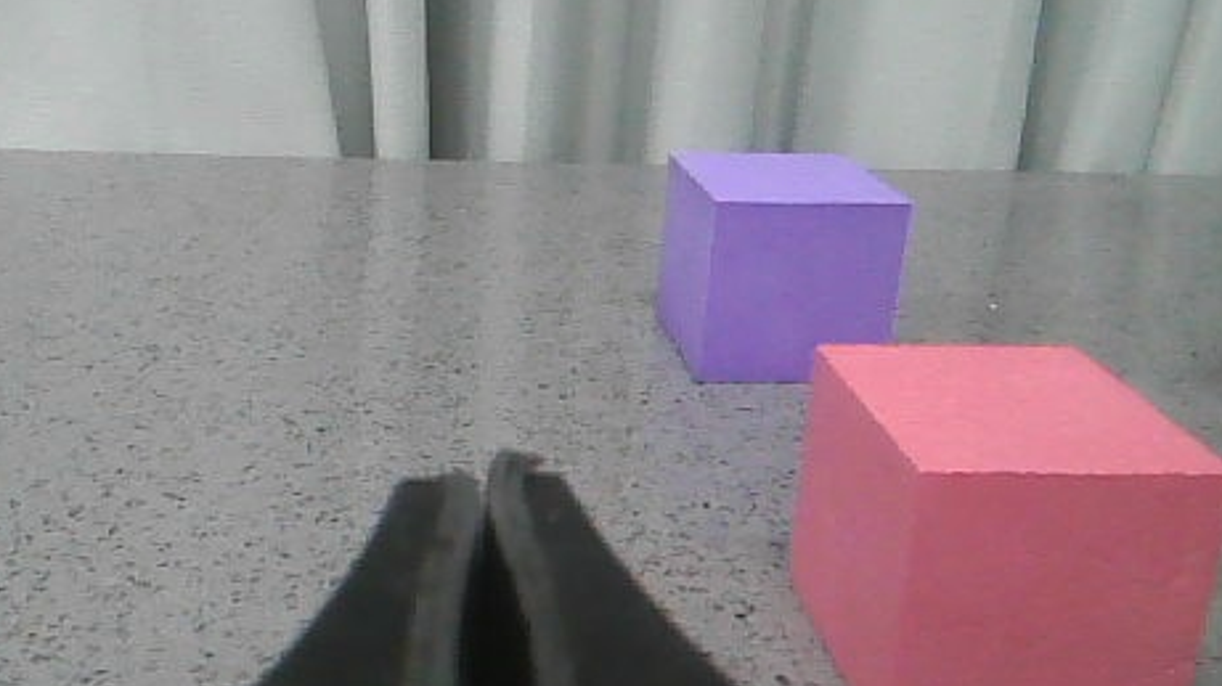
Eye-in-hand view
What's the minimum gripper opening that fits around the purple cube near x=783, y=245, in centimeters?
It measures about 7.7 cm.
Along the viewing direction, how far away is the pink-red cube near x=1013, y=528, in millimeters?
Approximately 236 mm.
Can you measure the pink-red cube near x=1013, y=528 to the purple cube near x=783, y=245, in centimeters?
It comes to 16.7 cm.
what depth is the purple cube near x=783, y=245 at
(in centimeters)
Around 39.5 cm.
